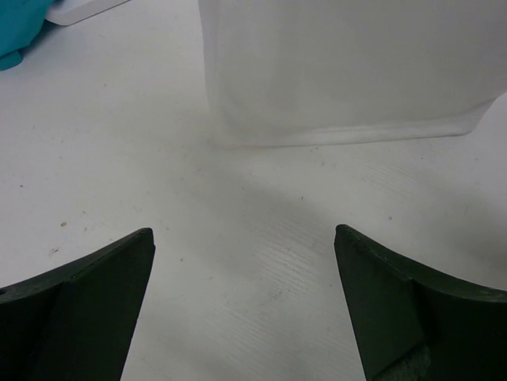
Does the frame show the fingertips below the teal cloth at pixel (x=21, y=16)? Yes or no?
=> Yes
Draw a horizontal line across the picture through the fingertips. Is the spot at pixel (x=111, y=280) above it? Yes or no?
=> No
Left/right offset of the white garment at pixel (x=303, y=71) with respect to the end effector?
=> Right: 4.0 centimetres
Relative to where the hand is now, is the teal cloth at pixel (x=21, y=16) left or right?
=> Left
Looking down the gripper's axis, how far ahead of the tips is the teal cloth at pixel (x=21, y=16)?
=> 32.4 centimetres
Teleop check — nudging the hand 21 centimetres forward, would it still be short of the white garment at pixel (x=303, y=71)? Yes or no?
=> No
